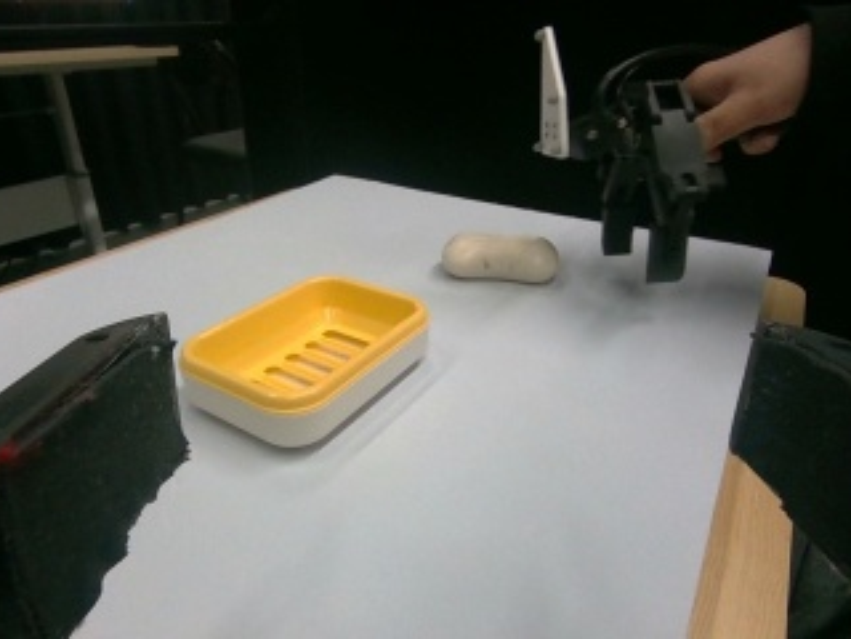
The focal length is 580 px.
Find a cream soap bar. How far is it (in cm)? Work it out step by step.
Position in the image: (501, 259)
Edge pixels: (443, 254), (560, 261)
Span in the image = sqrt((560 - 443)**2 + (261 - 254)**2) = 117 px
Physical span ~ 9.3 cm
Depth = focal length * physical span / span in the image = 580 * 9.3 / 117 = 46.1 cm
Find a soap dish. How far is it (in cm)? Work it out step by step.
Position in the image: (304, 350)
Edge pixels: (209, 412), (423, 305)
Span in the image = sqrt((423 - 209)**2 + (412 - 305)**2) = 239 px
Physical span ~ 13.5 cm
Depth = focal length * physical span / span in the image = 580 * 13.5 / 239 = 32.8 cm
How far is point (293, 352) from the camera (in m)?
0.35
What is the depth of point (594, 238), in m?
0.56
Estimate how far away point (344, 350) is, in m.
0.35
